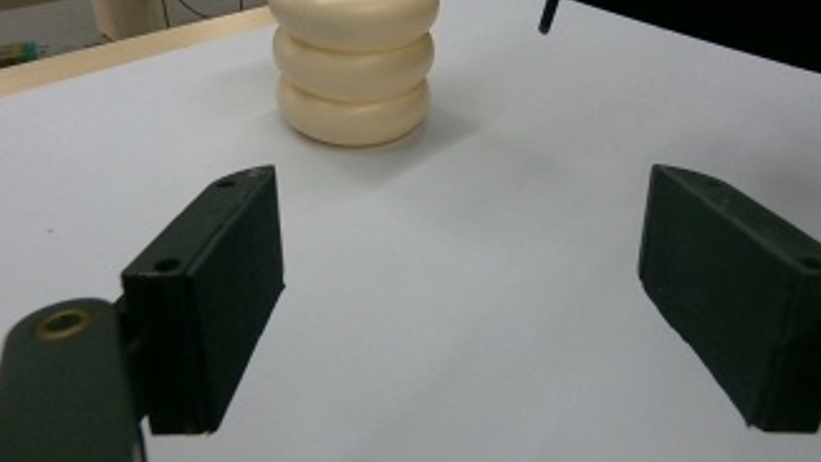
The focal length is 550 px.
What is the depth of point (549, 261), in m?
0.28
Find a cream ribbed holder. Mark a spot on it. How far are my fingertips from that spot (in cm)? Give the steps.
Where the fingertips would meet: at (466, 198), depth ≈ 11.4 cm
Cream ribbed holder: at (349, 1), depth ≈ 29.5 cm
Forward = object depth - fingertip depth = 29.5 - 11.4 = 18.1 cm
Right of the fingertips ≈ -4.7 cm
Down from the fingertips ≈ -9.4 cm
Distance = √(forward² + right² + down²) = √(18.1² + (-4.7)² + (-9.4)²) = 20.9 cm
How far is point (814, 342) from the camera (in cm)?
6.9
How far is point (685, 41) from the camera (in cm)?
55.2
